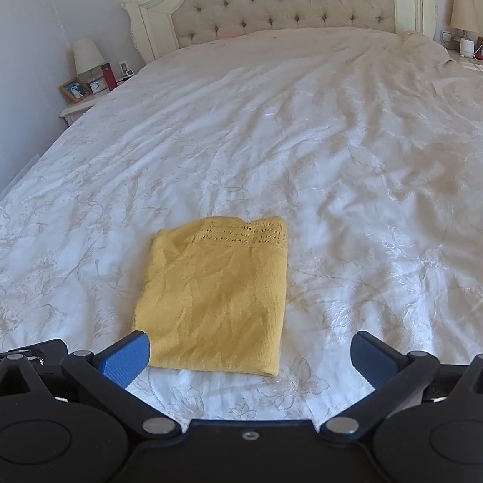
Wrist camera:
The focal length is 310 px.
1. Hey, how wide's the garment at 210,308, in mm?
187 mm.
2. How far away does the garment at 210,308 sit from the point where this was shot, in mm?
382 mm.
